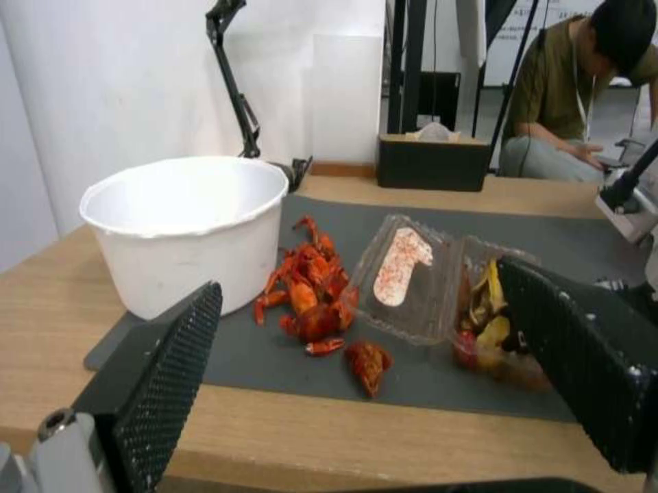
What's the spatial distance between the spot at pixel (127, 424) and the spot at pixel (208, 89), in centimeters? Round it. 86 centimeters.
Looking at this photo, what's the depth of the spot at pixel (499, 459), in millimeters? 242 millimeters.
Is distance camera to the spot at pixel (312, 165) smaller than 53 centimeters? No.
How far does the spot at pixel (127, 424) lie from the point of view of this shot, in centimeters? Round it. 7 centimeters.
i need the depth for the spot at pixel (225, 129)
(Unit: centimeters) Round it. 85 centimeters.
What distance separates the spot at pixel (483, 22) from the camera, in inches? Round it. 44 inches.
